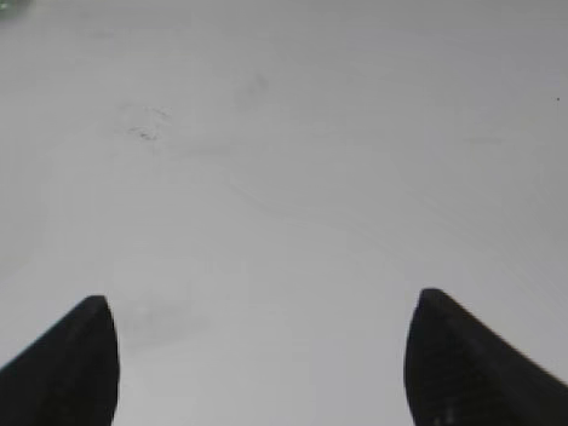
Q1. Compared with the surface at x=499, y=98, is the surface at x=27, y=380 farther from the camera? (Y/N)
A1. N

Q2. How far is the surface at x=345, y=357 to the surface at x=82, y=373?
A2. 264 millimetres

Q3. What's the camera's distance to the surface at x=265, y=180?
A3. 431 millimetres

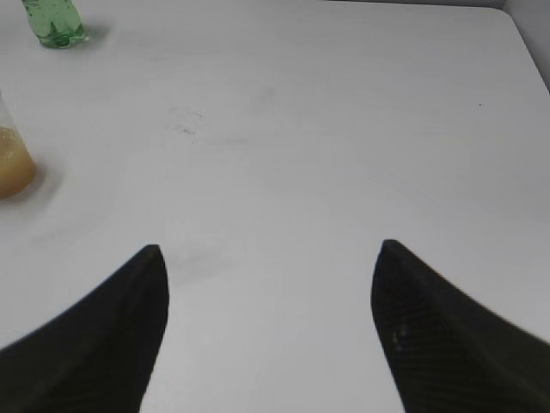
Q4. Compared with the surface at x=340, y=311, is the surface at x=294, y=21 farther from the camera? (Y/N)
A4. Y

Q5. How far is the surface at x=165, y=310 to the surface at x=509, y=348?
A5. 84 millimetres

Q6. What's the camera's distance to the surface at x=212, y=196?
A6. 403 millimetres

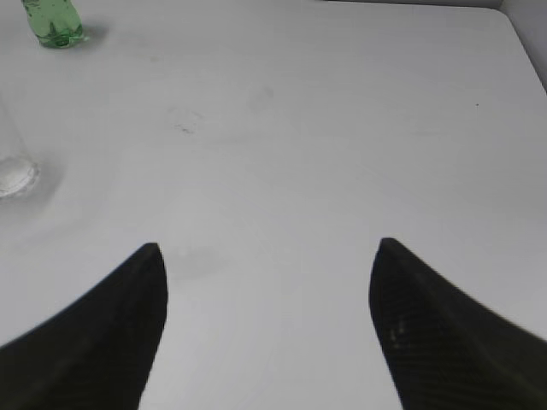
Q7. Compared with the surface at x=2, y=246, is the surface at x=455, y=29 farther from the camera? (Y/N)
A7. Y

Q8. How far is the surface at x=486, y=141 to the surface at x=2, y=246?
A8. 481 millimetres

Q9. What's the camera's distance to the surface at x=423, y=253?
A9. 366 millimetres

